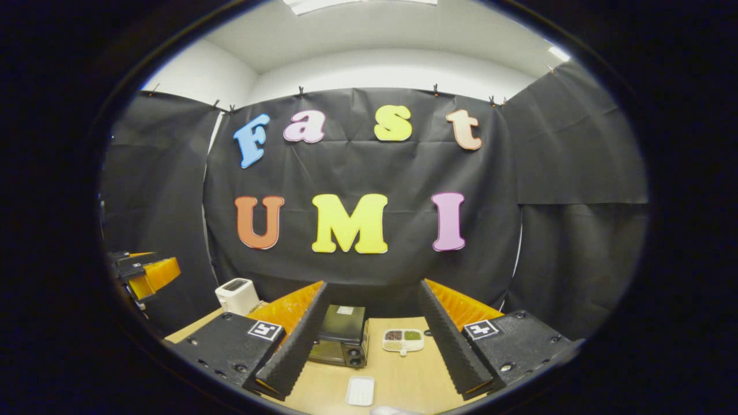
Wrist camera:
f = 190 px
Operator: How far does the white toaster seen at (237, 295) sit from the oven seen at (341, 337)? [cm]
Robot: 53.9 cm or so.
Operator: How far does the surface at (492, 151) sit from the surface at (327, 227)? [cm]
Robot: 93.7 cm or so.
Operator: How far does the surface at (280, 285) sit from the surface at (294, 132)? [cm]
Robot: 86.4 cm or so.
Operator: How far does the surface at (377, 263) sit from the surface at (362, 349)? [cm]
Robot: 46.0 cm or so.
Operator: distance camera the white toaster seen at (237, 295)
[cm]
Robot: 56.0 cm or so.
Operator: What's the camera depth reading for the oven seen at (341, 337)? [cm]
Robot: 37.5 cm or so.
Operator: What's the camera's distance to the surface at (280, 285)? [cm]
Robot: Roughly 75.1 cm.
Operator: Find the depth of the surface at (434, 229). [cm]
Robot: The surface at (434, 229) sits about 77.1 cm away.
